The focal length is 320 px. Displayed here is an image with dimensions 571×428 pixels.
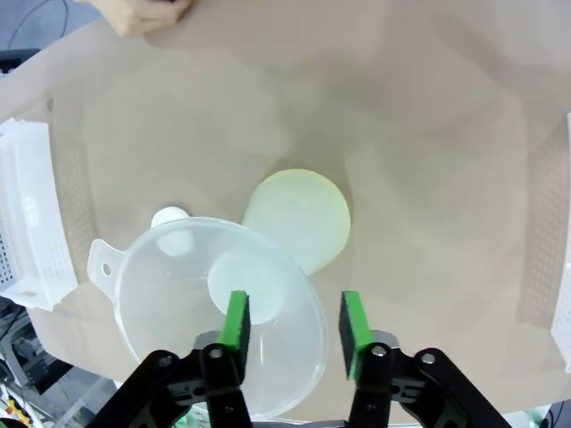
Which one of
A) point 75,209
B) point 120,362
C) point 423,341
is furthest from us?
point 120,362

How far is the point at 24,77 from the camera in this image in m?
0.376

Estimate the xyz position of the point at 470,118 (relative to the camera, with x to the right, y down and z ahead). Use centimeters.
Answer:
(17.7, -9.8, 26.9)

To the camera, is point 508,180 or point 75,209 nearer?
point 508,180

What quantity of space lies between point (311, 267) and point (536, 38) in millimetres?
351

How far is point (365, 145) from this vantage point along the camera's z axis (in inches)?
11.81

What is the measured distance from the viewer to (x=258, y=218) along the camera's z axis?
33.1 cm

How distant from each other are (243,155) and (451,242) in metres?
0.234

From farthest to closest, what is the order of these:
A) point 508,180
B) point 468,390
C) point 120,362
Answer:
point 120,362
point 508,180
point 468,390

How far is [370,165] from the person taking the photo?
30.4 cm

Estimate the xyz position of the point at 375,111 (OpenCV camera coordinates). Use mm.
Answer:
(83, -103, 290)

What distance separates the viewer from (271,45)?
29.3 cm

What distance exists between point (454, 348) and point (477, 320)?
0.044m

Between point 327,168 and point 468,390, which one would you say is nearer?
point 468,390

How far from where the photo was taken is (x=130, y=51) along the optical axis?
0.325 meters

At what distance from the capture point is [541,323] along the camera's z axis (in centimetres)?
29.6

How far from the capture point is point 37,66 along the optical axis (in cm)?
36.4

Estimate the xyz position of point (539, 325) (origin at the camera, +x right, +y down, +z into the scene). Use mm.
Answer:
(309, 129, 297)

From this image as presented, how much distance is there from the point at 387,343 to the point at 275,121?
257 millimetres

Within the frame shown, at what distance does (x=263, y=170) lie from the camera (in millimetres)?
328

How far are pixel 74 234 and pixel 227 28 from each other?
1.196 feet

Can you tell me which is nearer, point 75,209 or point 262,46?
point 262,46

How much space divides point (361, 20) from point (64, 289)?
537 mm
